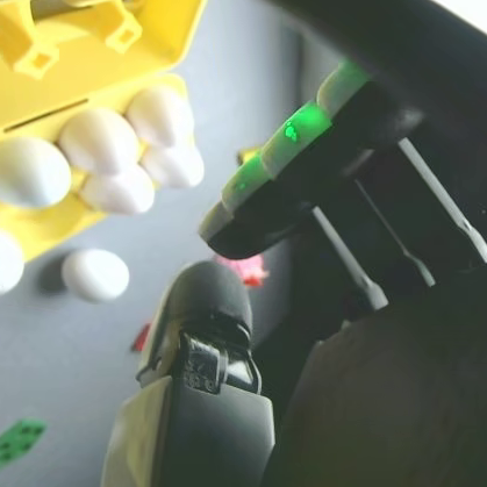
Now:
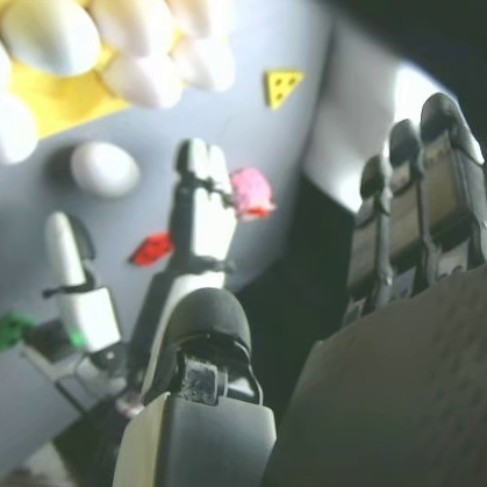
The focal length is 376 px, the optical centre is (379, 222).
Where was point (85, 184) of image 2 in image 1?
[78, 288]
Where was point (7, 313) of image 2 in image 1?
[18, 420]
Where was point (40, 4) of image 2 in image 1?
[12, 149]
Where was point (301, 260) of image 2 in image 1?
[306, 316]
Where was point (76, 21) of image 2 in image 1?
[46, 156]
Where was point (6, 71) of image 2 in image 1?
out of view
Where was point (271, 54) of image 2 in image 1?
[238, 140]
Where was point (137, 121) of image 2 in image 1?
[121, 221]
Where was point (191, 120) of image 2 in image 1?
[173, 209]
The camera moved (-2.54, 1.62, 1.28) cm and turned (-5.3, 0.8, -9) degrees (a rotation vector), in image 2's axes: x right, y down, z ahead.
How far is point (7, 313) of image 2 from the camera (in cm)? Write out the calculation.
Match in image 1: (18, 420)
Lens distortion: too large to triangulate
Depth: about 32.5 cm
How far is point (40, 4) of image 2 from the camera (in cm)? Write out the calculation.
Match in image 1: (12, 149)
Lens distortion: too large to triangulate
Depth: about 16.4 cm
